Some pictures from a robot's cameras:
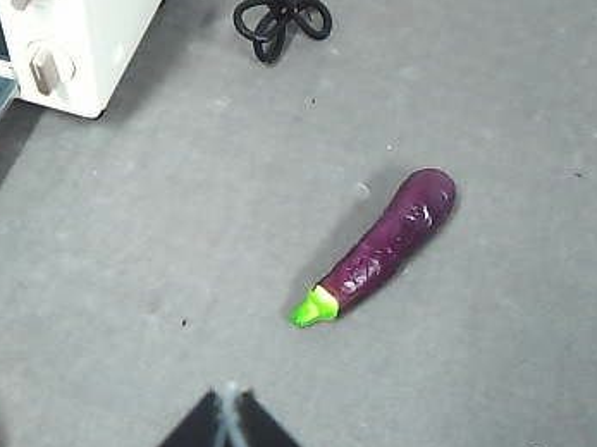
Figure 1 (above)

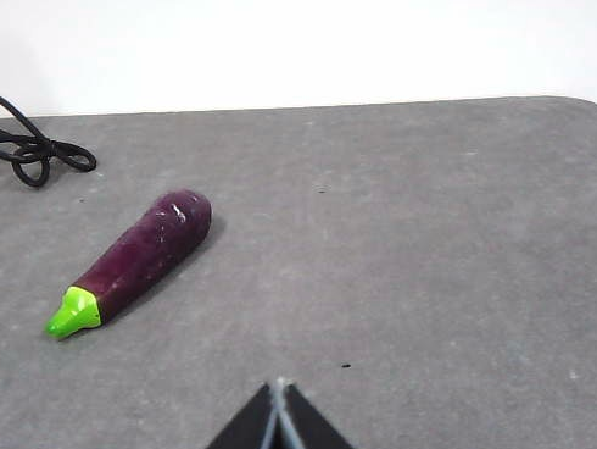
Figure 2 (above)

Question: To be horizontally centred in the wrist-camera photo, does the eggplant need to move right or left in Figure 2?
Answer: Right.

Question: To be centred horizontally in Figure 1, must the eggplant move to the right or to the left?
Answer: Left.

